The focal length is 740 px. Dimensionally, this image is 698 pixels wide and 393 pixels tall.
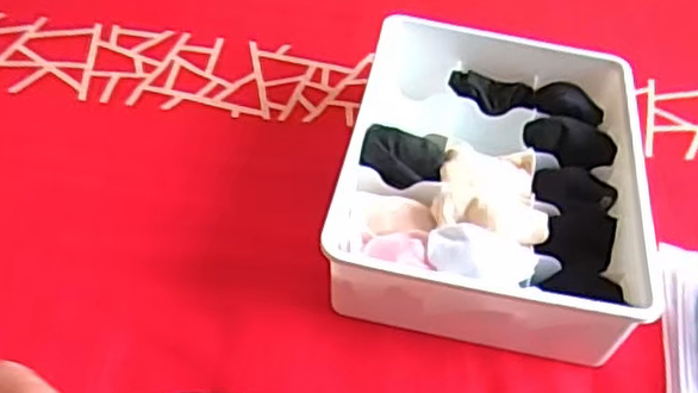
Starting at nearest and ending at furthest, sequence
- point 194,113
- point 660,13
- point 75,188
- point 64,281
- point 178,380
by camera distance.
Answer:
point 178,380
point 64,281
point 75,188
point 194,113
point 660,13

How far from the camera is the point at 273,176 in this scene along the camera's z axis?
60.3 cm

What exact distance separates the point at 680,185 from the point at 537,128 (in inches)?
5.60

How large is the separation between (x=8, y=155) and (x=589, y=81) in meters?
0.498

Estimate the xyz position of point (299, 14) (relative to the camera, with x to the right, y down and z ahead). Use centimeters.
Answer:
(-5.2, -19.1, 77.7)

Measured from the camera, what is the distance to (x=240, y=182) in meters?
0.600

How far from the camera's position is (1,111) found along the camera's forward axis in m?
0.642

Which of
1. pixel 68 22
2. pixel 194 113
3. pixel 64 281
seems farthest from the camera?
pixel 68 22

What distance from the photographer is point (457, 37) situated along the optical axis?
2.168 feet

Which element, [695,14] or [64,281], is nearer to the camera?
[64,281]

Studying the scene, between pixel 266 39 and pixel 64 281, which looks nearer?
pixel 64 281

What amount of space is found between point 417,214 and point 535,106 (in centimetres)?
17.1

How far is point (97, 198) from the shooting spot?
0.582 metres

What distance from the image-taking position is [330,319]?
503mm

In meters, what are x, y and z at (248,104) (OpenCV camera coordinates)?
(-0.091, -0.084, 0.671)

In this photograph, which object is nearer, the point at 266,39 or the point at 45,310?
the point at 45,310

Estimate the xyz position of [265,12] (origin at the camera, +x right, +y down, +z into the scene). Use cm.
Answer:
(-8.8, -19.3, 77.5)

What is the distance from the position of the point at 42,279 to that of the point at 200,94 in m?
0.230

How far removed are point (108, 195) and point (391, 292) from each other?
248mm

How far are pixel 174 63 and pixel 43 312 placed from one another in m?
0.287

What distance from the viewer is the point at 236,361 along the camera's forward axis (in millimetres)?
484

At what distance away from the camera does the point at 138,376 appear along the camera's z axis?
475 millimetres

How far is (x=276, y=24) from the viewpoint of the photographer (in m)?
0.763
